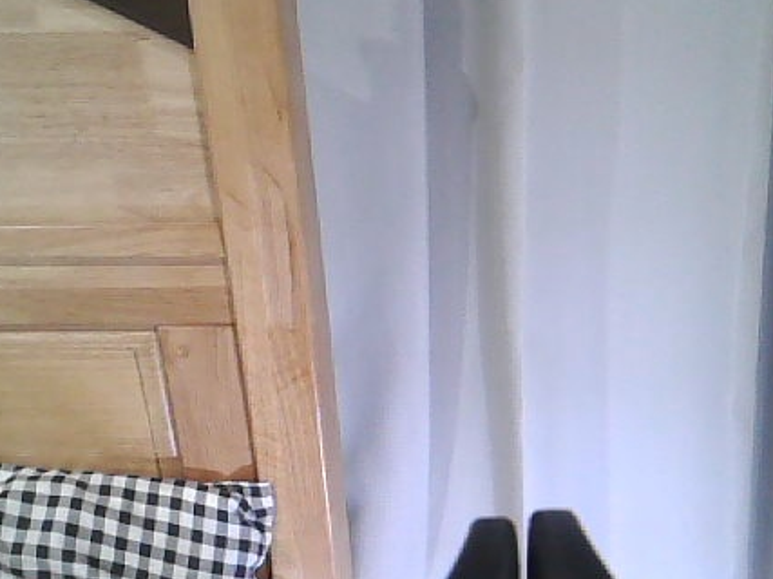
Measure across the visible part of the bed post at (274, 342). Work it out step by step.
True size ≈ 7.1 cm
Edge pixels: (239, 347), (327, 336)
Size in pixels = √((327 − 239)² + (347 − 336)²) = 89 px
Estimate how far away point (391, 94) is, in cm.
78.7
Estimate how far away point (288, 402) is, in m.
0.75
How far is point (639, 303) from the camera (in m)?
0.83
